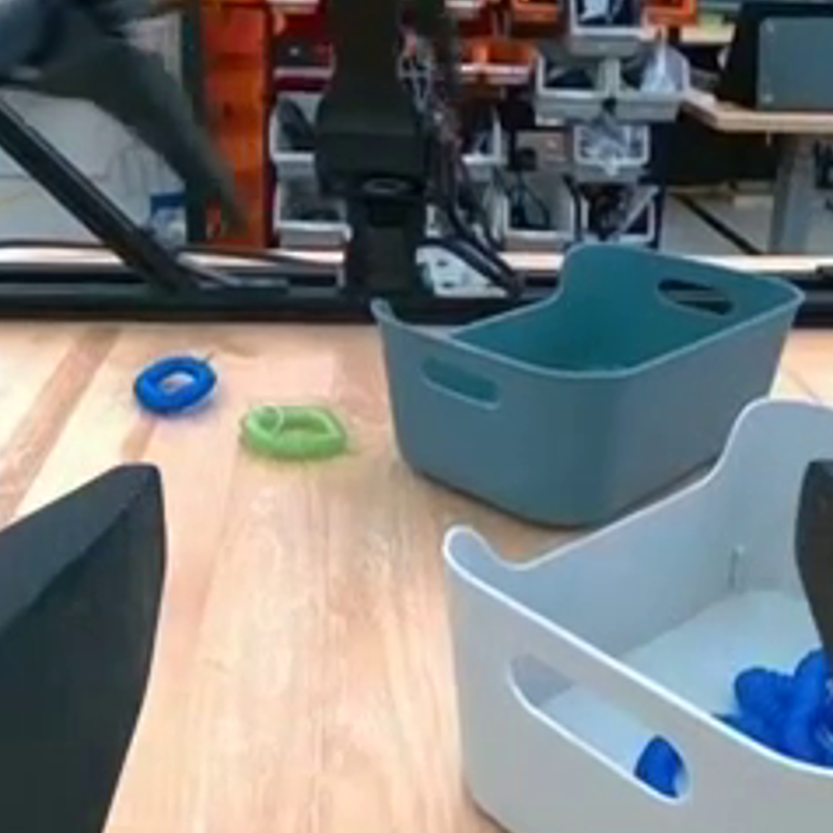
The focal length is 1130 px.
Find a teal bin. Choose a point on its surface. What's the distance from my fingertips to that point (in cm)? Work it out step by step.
Where the fingertips would meet: pixel (473, 504), depth: about 10.9 cm
Teal bin: pixel (565, 400), depth: about 46.4 cm
Forward = object depth - fingertip depth = 46.4 - 10.9 = 35.5 cm
Right of the fingertips: about 7.2 cm
Down from the fingertips: about 1.8 cm
Straight-line distance = sqrt(forward^2 + right^2 + down^2) = sqrt(35.5^2 + 7.2^2 + 1.8^2) = 36.3 cm
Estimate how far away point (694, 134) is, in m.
3.00
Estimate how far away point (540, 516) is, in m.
0.49
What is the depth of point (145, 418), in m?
0.60
